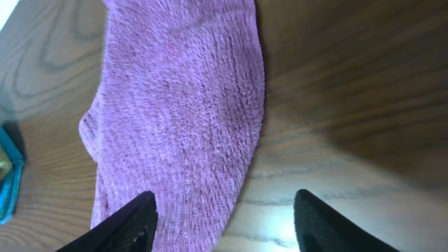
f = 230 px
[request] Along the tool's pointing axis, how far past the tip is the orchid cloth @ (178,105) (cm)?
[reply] 8.3
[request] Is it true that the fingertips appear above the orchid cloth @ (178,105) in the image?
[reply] no
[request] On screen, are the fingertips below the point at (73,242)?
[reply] no
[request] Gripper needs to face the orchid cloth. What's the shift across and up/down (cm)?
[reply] left 3.2, up 1.6
